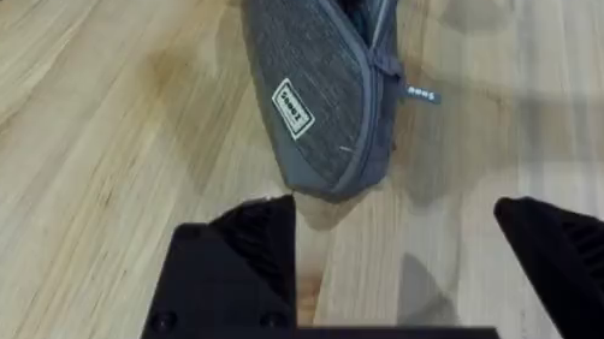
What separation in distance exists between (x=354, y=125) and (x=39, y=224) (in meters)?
0.199

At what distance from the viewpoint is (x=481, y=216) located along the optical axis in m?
0.327

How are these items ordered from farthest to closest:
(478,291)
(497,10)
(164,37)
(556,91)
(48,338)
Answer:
1. (497,10)
2. (556,91)
3. (164,37)
4. (478,291)
5. (48,338)

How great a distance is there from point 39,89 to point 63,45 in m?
0.044

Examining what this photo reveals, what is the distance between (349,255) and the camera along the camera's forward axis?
29.2cm

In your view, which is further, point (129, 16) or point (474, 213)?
point (129, 16)

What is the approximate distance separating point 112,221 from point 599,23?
51.9 centimetres

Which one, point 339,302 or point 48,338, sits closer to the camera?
point 48,338

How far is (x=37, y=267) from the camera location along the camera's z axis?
0.251m

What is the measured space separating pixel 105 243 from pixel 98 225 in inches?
0.51

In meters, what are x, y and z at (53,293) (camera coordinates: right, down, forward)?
(-0.141, 0.071, 0.246)

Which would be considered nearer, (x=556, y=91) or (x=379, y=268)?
(x=379, y=268)

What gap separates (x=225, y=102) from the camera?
332 mm

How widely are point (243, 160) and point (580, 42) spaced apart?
0.376 metres

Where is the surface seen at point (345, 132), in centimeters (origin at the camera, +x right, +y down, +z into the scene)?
(2.6, -2.2, 26.3)

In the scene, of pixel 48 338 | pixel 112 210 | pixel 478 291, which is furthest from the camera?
pixel 478 291

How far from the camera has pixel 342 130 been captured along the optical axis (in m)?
0.265

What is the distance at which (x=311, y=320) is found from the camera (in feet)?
0.876

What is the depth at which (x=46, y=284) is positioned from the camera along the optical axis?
0.248 meters

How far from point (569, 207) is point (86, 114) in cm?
37.0

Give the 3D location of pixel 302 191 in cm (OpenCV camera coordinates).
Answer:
(0.0, 1.5, 30.3)

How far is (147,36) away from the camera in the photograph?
1.140 ft

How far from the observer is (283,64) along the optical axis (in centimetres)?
29.1
